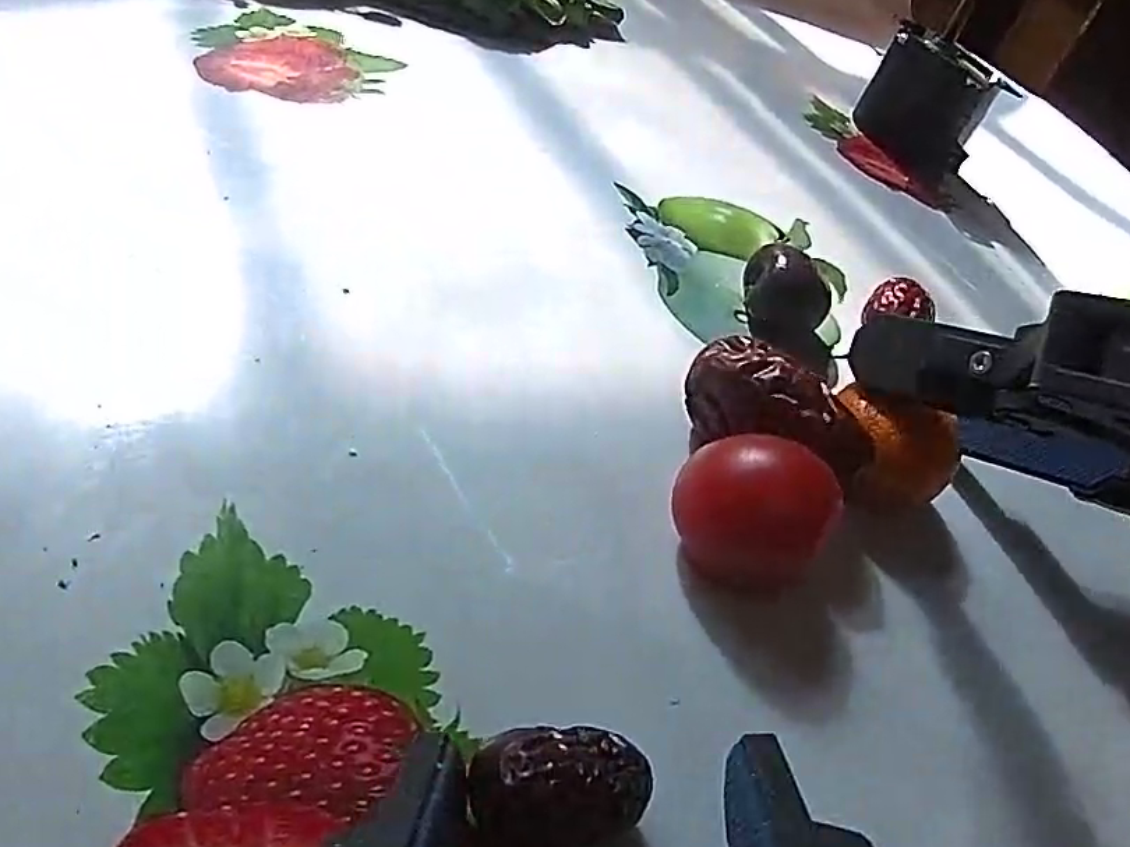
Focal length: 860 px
I need the width of the red tomato near x=754, y=508.

3.1 cm

If I'm looking through this camera, how far away is the brown date near x=761, y=402?

17.5 cm

What's the camera depth reading for the dark wrinkled date near x=558, y=793?

11.9 cm

